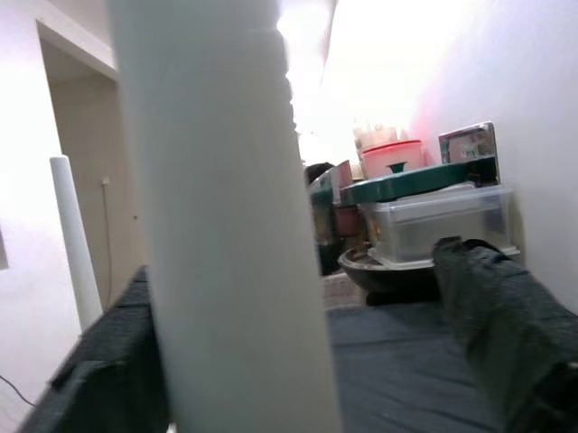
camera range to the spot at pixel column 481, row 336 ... 7 cm
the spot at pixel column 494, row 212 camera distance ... 83 cm
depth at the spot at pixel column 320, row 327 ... 6 cm
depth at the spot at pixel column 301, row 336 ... 6 cm
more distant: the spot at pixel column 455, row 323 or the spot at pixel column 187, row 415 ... the spot at pixel column 455, row 323
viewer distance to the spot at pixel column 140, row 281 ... 7 cm
